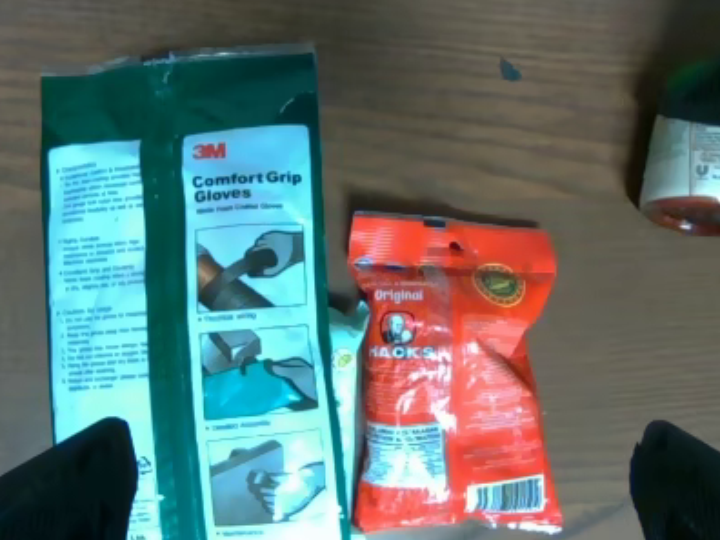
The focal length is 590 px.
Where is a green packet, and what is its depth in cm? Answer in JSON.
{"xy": [180, 133], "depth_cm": 28.2}
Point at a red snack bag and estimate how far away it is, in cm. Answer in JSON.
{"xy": [455, 277], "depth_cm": 30.2}
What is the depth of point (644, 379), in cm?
35.3
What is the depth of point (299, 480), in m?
0.26
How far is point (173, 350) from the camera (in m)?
0.27
